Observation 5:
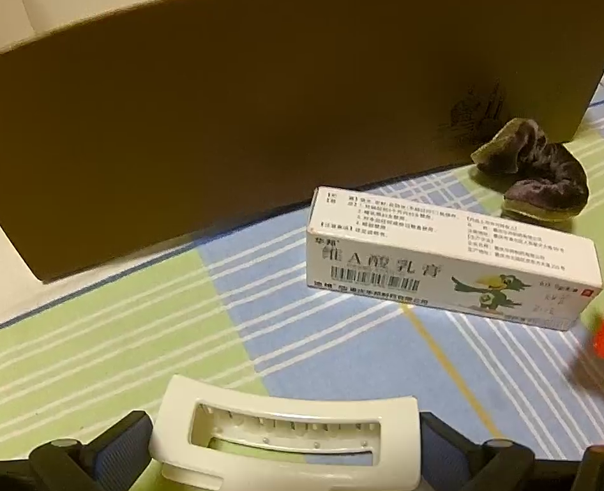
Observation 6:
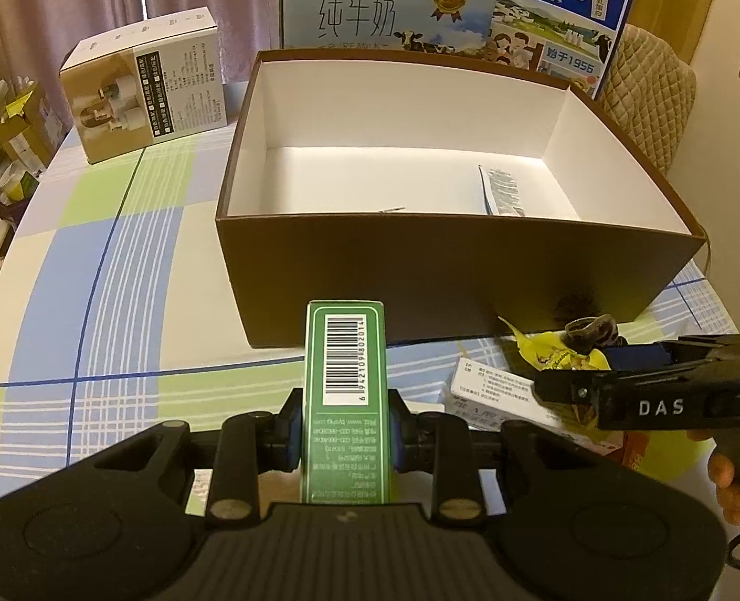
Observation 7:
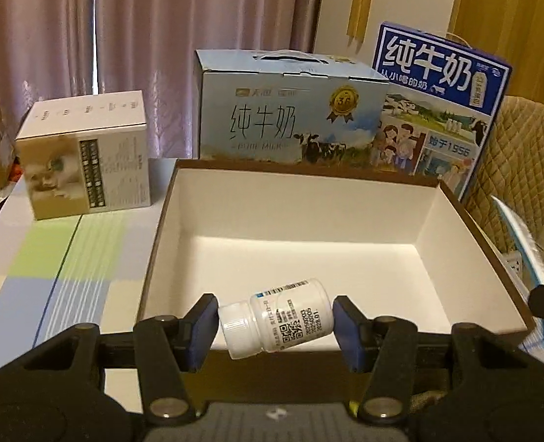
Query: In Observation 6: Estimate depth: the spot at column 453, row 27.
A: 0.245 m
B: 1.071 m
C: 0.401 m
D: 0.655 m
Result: C
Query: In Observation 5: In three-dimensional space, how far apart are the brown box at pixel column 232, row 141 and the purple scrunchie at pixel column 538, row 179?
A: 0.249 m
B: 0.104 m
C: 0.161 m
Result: C
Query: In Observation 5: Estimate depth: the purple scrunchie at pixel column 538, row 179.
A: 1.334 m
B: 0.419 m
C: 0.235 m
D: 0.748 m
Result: C
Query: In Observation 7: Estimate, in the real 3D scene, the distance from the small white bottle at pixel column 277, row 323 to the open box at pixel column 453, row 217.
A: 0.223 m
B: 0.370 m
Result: B
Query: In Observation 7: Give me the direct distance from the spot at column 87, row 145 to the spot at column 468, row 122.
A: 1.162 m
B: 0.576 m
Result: B
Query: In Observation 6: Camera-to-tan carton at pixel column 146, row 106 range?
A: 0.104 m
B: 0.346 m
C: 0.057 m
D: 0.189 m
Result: B
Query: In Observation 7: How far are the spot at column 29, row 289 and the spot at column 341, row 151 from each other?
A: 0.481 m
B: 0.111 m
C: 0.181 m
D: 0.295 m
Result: A
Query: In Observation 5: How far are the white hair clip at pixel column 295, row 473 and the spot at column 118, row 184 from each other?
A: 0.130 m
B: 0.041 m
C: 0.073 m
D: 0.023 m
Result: A
